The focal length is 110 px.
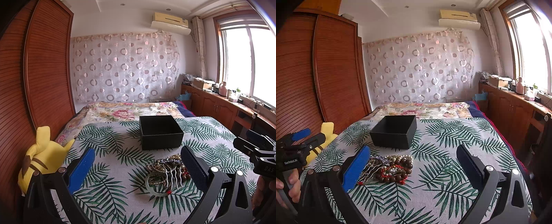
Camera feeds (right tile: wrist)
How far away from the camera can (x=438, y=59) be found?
6.099 feet

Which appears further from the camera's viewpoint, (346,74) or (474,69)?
(474,69)

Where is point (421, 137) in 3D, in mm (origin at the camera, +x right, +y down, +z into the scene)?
(29, 73, 360)

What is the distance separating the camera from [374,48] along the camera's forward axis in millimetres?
1908

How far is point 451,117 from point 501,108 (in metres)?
0.90

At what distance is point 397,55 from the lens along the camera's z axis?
6.352 ft

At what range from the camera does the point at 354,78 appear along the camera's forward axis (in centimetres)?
116.0

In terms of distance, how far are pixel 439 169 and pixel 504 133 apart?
149.2 centimetres

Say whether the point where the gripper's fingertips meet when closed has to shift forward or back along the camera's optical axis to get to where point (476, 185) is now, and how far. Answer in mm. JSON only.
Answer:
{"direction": "back", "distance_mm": 72}

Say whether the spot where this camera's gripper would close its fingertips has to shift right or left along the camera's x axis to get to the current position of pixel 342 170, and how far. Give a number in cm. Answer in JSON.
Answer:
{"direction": "left", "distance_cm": 5.6}

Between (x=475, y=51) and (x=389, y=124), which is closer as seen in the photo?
(x=389, y=124)

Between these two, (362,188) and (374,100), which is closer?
(362,188)

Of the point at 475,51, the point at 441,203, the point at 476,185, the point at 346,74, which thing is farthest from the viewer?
the point at 475,51

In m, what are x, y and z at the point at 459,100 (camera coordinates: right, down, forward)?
(0.992, -0.344, 2.102)

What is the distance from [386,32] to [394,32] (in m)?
0.20

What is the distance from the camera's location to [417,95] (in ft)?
7.34

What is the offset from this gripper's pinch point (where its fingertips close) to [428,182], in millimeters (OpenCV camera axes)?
(32, 109, 70)

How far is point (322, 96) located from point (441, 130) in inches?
40.35

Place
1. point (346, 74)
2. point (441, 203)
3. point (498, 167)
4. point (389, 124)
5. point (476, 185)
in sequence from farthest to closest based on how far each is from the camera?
1. point (346, 74)
2. point (389, 124)
3. point (498, 167)
4. point (441, 203)
5. point (476, 185)

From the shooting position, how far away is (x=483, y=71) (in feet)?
5.78

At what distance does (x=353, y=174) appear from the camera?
2.69 inches

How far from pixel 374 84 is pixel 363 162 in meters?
2.45

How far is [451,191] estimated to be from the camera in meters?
0.17

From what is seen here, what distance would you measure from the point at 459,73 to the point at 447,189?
2169 mm

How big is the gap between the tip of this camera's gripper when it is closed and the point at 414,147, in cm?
19.5

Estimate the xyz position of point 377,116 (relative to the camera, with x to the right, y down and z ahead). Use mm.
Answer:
(-428, 1, 1223)

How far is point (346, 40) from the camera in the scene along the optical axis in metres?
0.87
